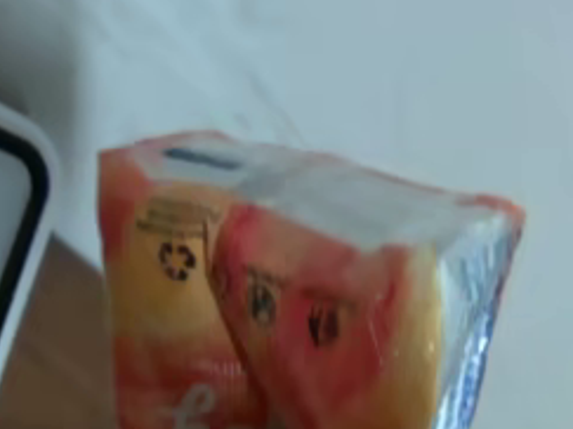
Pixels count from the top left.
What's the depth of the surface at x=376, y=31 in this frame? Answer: 24.6 centimeters
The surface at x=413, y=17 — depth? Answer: 24.0 centimeters
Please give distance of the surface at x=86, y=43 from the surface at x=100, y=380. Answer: 17.3 centimeters
